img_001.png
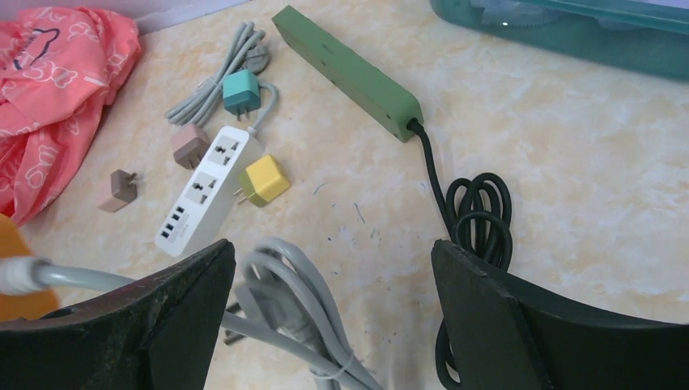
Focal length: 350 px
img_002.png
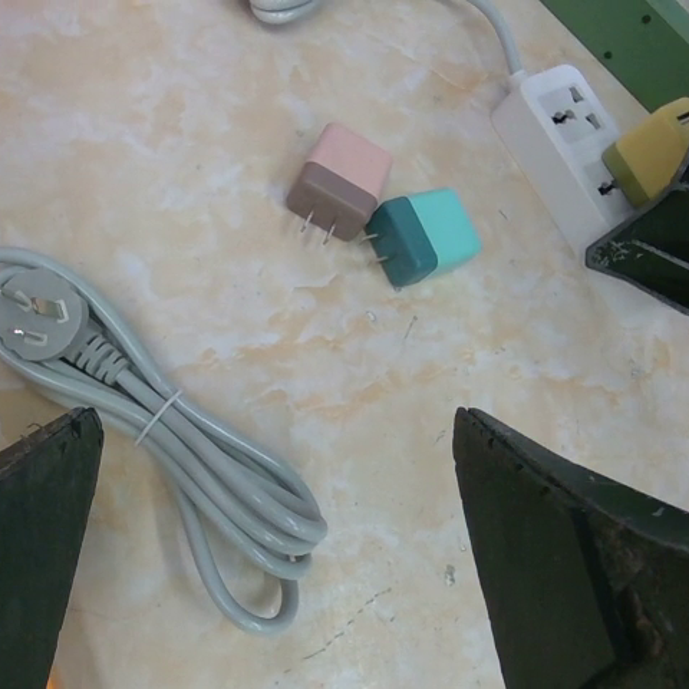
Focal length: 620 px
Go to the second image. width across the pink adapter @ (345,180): 41 mm.
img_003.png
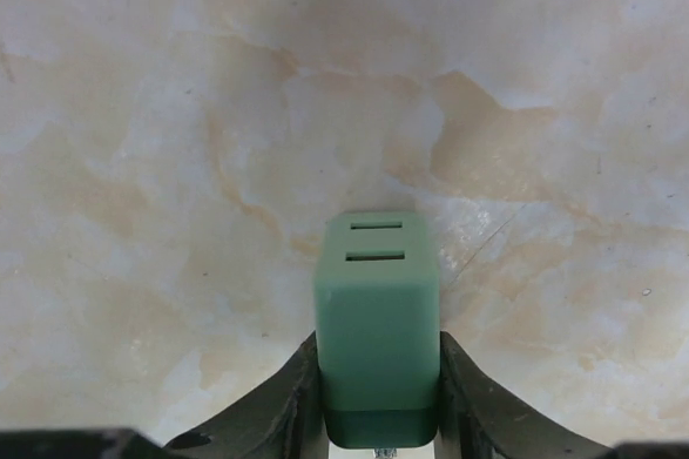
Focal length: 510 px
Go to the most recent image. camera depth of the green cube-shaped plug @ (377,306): 100 mm.
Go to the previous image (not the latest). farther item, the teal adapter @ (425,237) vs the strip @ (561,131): The strip.
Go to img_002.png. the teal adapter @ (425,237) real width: 52 mm.
